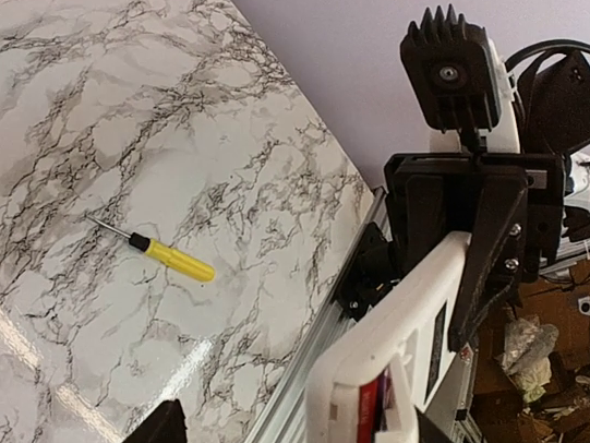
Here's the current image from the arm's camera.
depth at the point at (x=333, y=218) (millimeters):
600
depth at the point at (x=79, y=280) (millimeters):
291
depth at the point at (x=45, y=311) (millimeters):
259
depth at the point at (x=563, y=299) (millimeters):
1919
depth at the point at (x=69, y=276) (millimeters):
285
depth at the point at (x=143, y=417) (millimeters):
288
